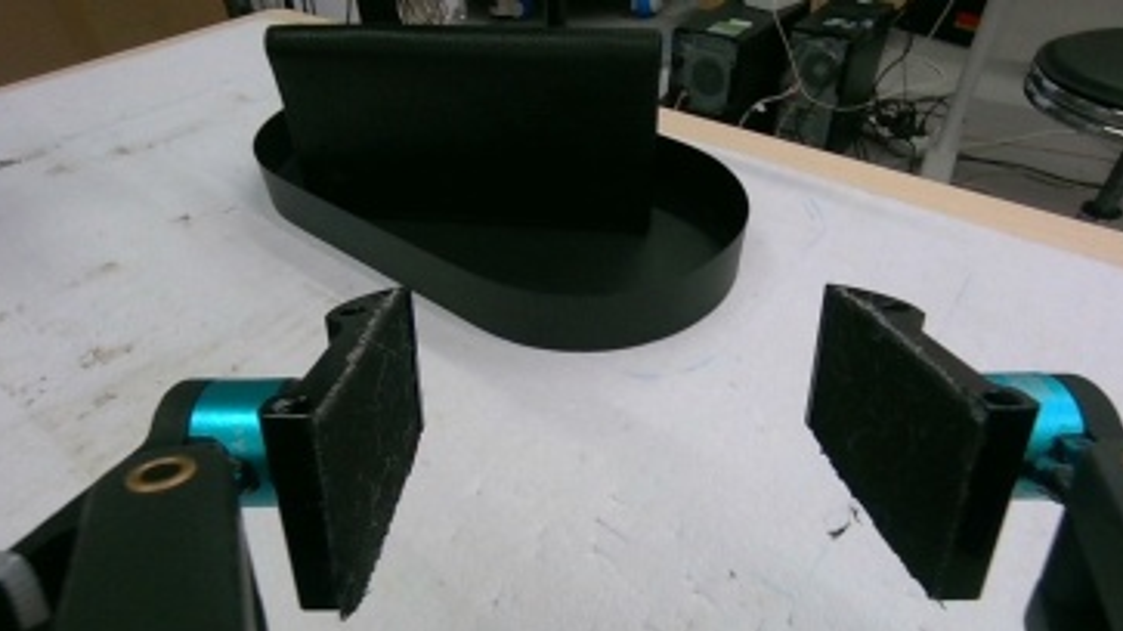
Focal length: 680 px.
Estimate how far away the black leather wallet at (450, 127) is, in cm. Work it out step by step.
Actual size ≈ 18.3 cm
Endpoints: (288, 126), (653, 130)
Size in pixels = √((653 − 288)² + (130 − 126)²) = 365 px
Distance from the camera = focal length × actual size / size in pixels = 680 × 18.3 / 365 = 34.1 cm
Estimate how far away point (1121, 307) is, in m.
0.297
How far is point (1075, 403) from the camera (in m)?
0.079
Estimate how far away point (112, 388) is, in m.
0.277
